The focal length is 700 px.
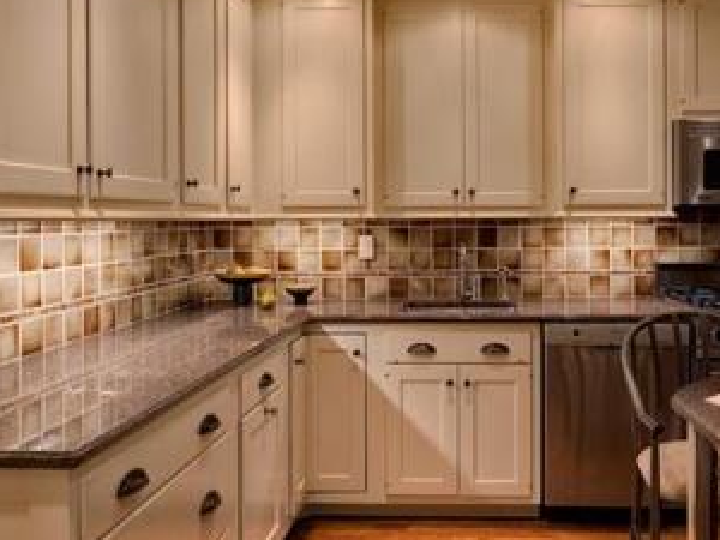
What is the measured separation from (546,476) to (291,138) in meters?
1.89

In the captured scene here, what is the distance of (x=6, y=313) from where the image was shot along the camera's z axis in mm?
2121

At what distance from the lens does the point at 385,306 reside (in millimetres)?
3425

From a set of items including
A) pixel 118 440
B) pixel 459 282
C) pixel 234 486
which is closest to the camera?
pixel 118 440

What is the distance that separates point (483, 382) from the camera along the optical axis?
2.96 m

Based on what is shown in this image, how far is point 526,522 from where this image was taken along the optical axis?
300cm

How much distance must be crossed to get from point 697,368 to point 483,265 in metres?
1.28

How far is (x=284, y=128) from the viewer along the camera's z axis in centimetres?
333

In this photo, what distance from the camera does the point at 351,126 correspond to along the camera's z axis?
326cm

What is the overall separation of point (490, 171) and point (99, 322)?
1.77 meters

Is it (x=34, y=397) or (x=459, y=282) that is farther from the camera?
(x=459, y=282)

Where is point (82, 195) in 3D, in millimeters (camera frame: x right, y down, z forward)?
(-668, -189, 1846)

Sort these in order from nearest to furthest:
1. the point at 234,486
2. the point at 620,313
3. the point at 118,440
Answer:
1. the point at 118,440
2. the point at 234,486
3. the point at 620,313

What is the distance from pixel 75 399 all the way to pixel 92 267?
37.9 inches

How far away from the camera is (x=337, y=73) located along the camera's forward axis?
128 inches

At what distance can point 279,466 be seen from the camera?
2.73 m

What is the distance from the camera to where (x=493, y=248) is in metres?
3.49

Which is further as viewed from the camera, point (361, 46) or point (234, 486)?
point (361, 46)

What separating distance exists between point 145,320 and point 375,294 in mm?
1137

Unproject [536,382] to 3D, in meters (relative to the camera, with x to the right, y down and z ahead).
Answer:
(0.75, 0.47, 2.92)

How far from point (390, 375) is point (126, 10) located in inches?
67.7

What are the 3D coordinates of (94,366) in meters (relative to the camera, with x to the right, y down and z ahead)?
(-0.70, 0.25, 2.05)

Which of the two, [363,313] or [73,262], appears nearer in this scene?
[73,262]
